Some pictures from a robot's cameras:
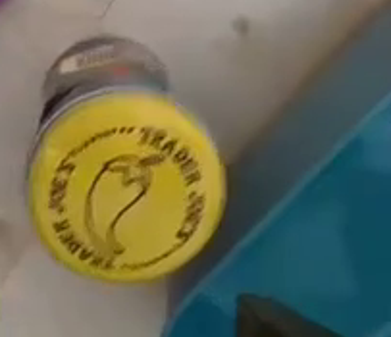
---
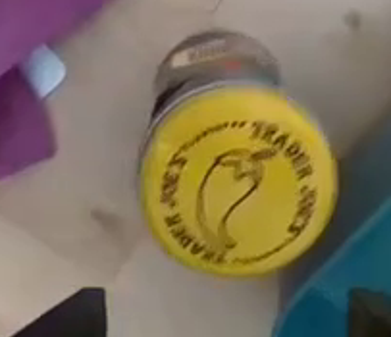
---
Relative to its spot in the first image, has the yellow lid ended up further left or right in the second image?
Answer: right
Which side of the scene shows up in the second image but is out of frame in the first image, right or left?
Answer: left
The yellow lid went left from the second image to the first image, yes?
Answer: yes
